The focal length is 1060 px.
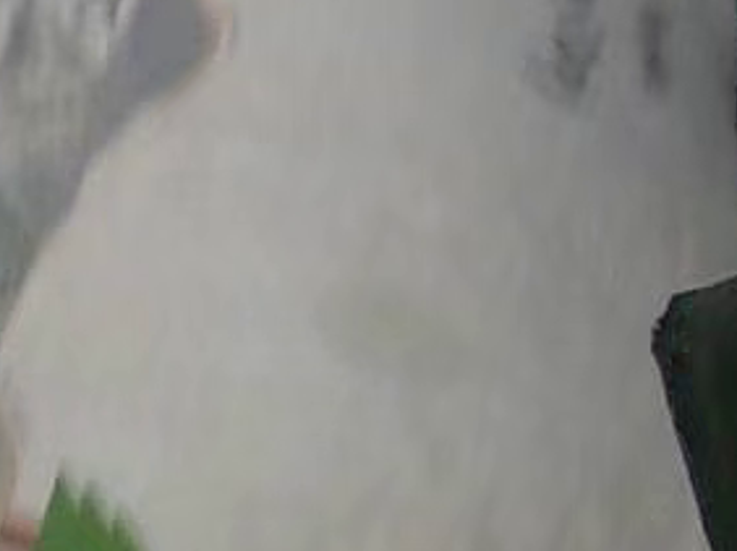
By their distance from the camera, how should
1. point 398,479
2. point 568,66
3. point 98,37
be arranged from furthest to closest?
point 98,37
point 568,66
point 398,479

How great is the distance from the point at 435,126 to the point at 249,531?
0.550 feet

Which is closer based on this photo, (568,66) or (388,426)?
(388,426)

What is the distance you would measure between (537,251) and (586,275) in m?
0.02

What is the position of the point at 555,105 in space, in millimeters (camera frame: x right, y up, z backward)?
(69, 64, -411)

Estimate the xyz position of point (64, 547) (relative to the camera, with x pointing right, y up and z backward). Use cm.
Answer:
(-8.8, -7.8, -29.8)

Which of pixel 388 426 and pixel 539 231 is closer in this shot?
pixel 388 426

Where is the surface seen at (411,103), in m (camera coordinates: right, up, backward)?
(0.015, 0.064, -0.394)

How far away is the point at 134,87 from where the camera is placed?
439 mm

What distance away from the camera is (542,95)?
412 mm

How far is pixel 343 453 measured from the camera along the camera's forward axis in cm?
30.2

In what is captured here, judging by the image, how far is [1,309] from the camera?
0.48 metres

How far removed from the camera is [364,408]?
1.017 feet

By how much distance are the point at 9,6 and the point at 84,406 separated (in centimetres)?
36.0

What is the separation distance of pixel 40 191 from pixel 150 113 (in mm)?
149

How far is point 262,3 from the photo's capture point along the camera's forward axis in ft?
1.46

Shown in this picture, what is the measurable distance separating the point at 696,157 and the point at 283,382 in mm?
209

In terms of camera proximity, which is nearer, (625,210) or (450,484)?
(450,484)

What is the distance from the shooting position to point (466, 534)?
294 mm

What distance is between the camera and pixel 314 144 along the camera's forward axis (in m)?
0.38

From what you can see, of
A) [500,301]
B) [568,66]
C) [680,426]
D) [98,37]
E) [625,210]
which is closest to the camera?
[680,426]

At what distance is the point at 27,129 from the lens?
1.805 feet

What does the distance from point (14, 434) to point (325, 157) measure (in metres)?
0.14
